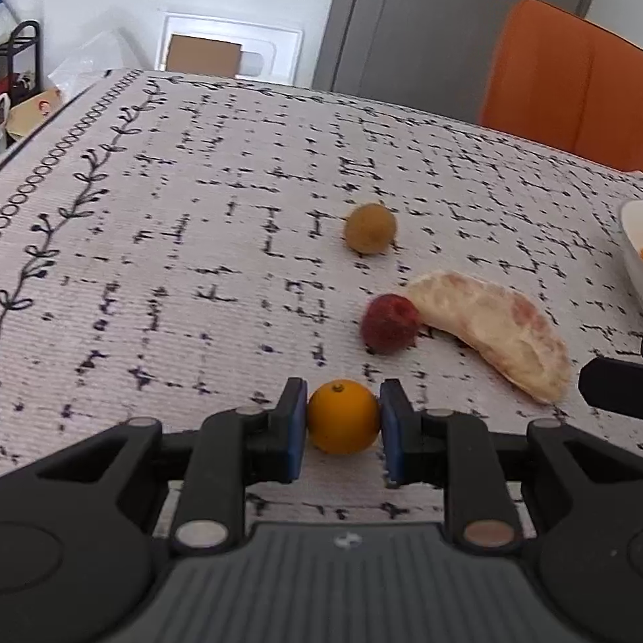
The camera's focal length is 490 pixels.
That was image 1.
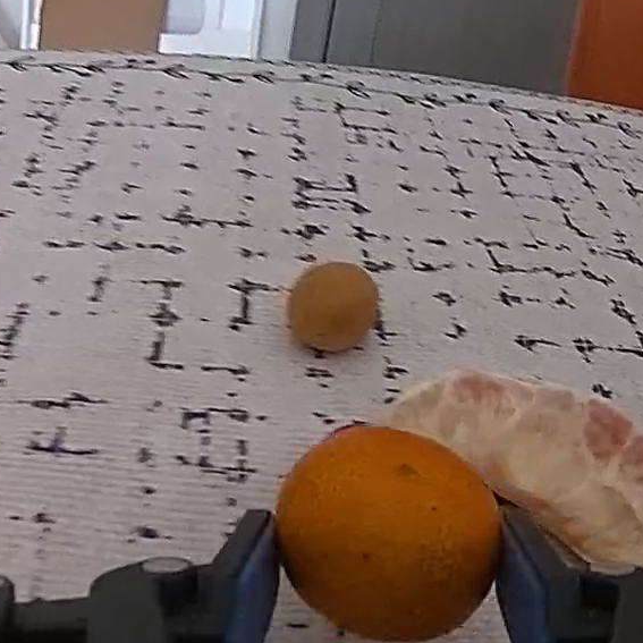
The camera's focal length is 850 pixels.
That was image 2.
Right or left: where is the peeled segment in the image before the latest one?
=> Right.
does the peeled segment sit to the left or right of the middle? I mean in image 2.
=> Right.
